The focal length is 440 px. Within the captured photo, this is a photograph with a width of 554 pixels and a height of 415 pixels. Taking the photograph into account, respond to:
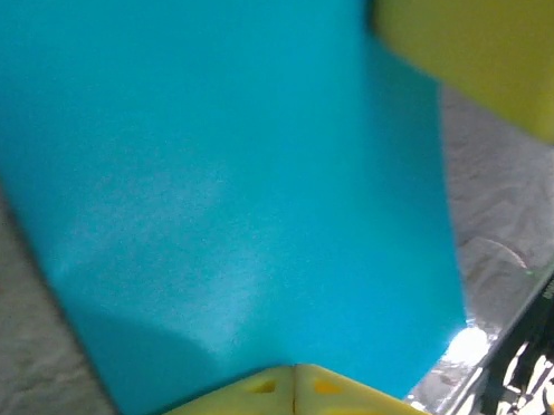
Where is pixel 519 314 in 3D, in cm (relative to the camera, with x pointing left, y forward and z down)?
(-15.7, 27.7, 6.9)

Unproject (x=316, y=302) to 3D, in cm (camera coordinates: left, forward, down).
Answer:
(-0.9, 10.2, 2.2)

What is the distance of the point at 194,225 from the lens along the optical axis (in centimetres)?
7.1

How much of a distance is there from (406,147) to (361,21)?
0.037 m

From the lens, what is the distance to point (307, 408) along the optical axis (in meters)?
0.069

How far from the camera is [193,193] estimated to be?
69 millimetres

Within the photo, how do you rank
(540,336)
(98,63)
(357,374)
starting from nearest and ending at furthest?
(98,63)
(357,374)
(540,336)

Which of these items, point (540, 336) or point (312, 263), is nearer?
point (312, 263)

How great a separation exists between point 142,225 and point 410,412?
5.0 cm

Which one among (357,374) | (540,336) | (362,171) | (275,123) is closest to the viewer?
(275,123)

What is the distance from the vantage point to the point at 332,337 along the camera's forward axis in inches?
4.41

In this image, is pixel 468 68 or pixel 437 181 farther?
pixel 437 181

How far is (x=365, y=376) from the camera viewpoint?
0.132m

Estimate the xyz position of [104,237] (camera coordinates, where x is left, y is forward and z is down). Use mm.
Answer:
(24, 60, 4)

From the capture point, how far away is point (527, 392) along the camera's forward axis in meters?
0.280

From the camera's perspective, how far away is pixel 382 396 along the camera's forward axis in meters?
0.073

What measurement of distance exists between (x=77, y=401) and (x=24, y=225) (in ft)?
0.096

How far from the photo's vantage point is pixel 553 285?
316 millimetres

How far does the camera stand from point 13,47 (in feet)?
0.155

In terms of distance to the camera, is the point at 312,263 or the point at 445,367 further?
the point at 445,367

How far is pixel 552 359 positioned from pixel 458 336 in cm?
17.2

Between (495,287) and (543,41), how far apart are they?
0.177 metres
